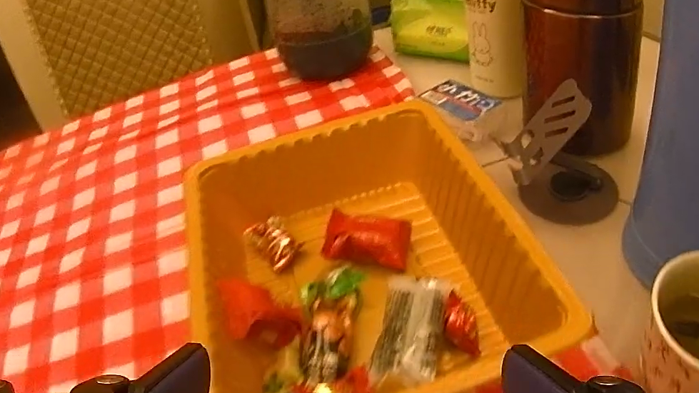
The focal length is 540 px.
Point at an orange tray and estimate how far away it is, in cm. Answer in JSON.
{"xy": [395, 160], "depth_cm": 46.8}
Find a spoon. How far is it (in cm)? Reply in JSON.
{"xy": [688, 330], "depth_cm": 27.5}
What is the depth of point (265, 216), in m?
0.463
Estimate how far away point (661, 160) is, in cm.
30.6
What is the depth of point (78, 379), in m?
0.370
